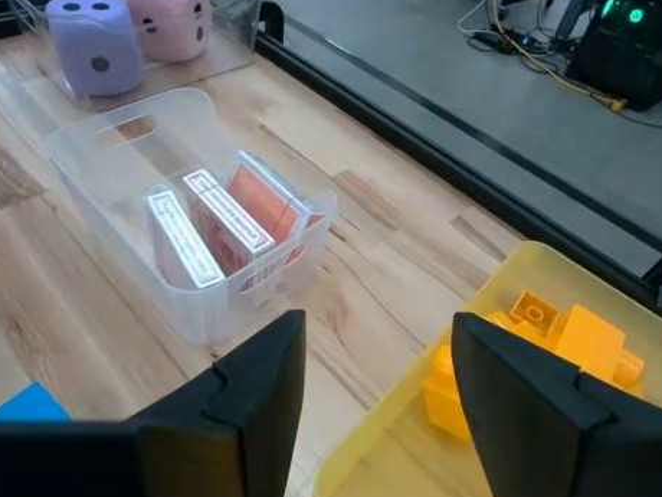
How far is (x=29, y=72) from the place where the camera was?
0.540 meters

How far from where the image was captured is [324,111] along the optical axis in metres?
0.560

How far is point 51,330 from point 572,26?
3221mm

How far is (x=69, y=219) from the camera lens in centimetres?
40.5

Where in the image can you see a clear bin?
(107,147)

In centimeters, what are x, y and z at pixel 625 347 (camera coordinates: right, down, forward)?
(21.5, 7.3, 33.7)

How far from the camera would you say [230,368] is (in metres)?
0.075

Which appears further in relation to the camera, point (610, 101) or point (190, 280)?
point (610, 101)

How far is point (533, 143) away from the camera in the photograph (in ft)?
7.062

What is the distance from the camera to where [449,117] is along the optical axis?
221.7cm

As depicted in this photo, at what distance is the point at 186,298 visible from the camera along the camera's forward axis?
0.937 feet

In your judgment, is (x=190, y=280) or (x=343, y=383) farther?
(x=343, y=383)

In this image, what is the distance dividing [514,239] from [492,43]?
2.791 meters

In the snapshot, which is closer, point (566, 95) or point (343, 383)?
point (343, 383)

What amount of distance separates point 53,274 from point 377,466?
11.12 inches

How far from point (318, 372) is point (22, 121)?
40.6cm

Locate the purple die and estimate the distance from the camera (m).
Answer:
(92, 41), 0.476 m

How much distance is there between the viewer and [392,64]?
252.4 cm

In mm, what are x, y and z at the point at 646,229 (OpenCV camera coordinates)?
(1254, -74, 1829)
